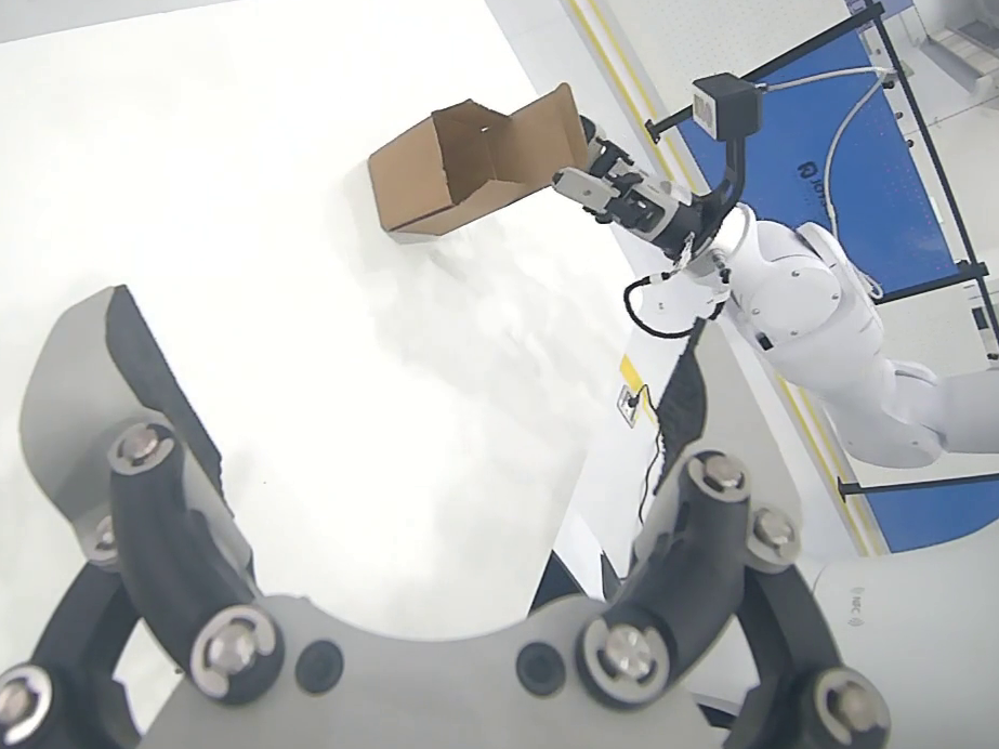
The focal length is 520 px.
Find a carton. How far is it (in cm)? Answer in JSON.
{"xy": [411, 182], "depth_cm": 45.4}
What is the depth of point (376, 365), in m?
0.433
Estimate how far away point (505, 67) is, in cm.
75.5
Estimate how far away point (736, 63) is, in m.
2.679
